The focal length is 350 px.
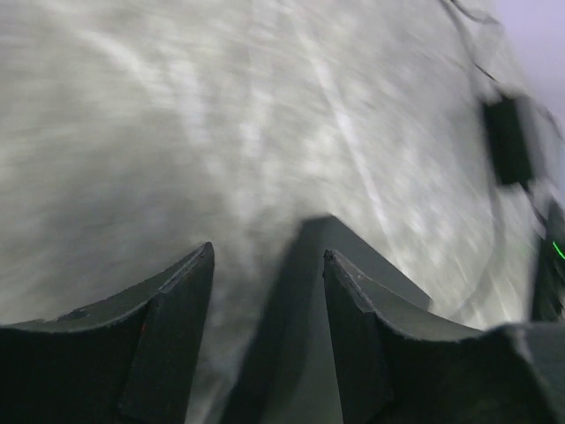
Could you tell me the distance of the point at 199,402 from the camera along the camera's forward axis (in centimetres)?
14.2

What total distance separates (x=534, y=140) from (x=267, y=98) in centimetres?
32.9

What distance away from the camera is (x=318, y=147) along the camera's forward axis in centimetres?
21.0

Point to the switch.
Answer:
(353, 261)

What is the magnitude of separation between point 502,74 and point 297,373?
18.75 inches

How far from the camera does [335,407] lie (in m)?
0.185

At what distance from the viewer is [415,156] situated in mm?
279

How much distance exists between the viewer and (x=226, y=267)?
0.524ft

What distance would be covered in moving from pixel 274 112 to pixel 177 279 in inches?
4.74

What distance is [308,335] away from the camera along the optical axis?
7.11 inches

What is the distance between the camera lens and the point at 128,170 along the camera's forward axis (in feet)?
0.458

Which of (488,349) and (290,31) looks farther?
(290,31)

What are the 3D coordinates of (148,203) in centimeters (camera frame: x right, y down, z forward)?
(-5.5, -0.4, 14.3)

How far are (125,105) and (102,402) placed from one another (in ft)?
0.382

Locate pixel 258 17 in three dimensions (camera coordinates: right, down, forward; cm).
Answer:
(-1.3, -11.3, 19.7)

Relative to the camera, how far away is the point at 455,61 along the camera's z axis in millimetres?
360

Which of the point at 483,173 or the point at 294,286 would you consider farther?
the point at 483,173

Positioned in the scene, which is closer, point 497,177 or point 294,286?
point 294,286
